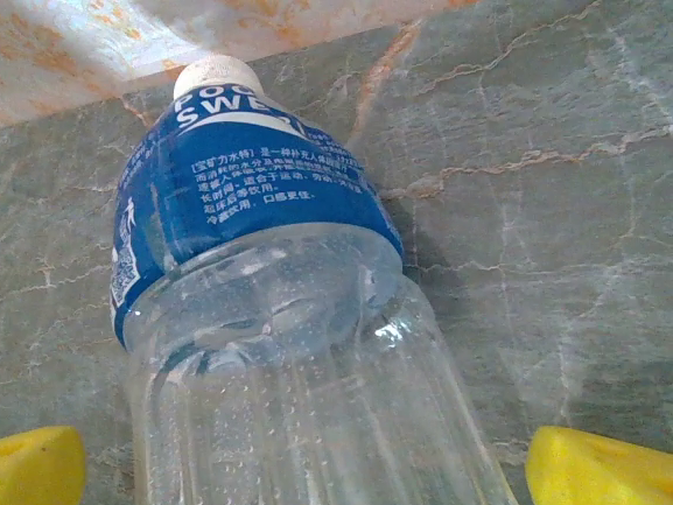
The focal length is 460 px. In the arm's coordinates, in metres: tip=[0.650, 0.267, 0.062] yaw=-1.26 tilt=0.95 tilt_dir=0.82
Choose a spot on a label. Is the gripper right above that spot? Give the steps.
Label: pixel (228, 168)
Spot straight below the gripper: (325, 446)
Error right in the image: about 0.001 m
Error up in the image: about 0.052 m
Image right, in the arm's axes = (cos(yaw), sin(yaw)) = (cos(-1.26), sin(-1.26)) = (0.306, -0.952)
Image up, in the arm's axes = (-sin(yaw), cos(yaw)) = (0.952, 0.306)
Move = error right * image right + error up * image up = 0.001 * (0.306, -0.952) + 0.052 * (0.952, 0.306) = (0.050, 0.015) m
Goal = tip + move = (0.650, 0.267) + (0.050, 0.015) = (0.700, 0.282) m
Distance to move = sqrt(0.050^2 + 0.015^2) = 0.052 m
Lined up (within 0.02 m)? 0.052 >= 0.02, so no
